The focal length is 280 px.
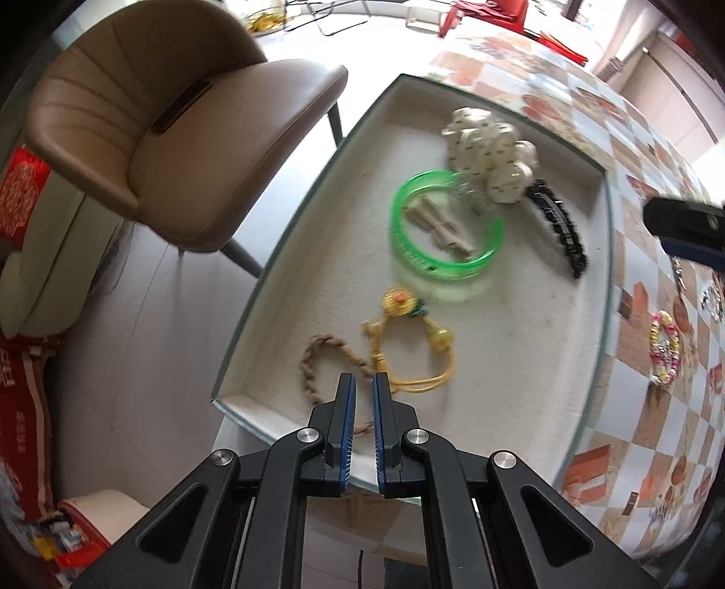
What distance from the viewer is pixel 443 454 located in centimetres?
7.3

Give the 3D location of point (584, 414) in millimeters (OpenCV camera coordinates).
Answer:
(136, 65, 125)

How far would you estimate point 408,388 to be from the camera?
0.158 metres

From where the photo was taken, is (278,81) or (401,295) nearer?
(401,295)

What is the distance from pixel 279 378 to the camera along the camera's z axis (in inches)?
6.42

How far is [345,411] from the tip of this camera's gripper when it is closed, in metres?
0.034

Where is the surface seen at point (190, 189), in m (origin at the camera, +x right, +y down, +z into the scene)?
(-0.275, -0.189, 0.346)

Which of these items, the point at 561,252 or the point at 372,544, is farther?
the point at 561,252

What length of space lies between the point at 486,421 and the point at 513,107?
312mm

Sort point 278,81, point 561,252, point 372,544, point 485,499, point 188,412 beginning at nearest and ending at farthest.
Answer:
point 485,499, point 372,544, point 561,252, point 278,81, point 188,412

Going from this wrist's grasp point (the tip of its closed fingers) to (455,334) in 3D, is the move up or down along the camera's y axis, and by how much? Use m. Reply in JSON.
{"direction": "up", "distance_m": 0.019}

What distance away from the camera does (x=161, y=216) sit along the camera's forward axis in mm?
345

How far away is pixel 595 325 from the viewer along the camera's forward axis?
0.145 metres

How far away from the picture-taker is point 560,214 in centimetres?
16.5

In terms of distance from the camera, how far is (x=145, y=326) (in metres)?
0.775

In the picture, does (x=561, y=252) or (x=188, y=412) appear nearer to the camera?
(x=561, y=252)

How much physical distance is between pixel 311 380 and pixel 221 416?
73.4cm

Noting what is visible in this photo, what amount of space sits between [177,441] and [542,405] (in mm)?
999

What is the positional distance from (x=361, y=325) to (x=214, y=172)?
0.370 meters

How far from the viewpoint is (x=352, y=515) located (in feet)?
0.478

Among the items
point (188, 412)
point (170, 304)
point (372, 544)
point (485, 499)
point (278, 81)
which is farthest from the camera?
point (170, 304)

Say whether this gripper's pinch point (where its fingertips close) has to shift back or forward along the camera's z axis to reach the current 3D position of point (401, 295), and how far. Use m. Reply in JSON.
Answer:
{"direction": "forward", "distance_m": 0.035}

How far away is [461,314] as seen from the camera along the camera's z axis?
0.551 feet

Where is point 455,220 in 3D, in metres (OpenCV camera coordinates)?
(0.062, -0.061, 0.180)

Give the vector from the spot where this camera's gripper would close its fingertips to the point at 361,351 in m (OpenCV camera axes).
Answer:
(-0.002, -0.010, 0.035)

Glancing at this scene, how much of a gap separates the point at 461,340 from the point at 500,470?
107mm
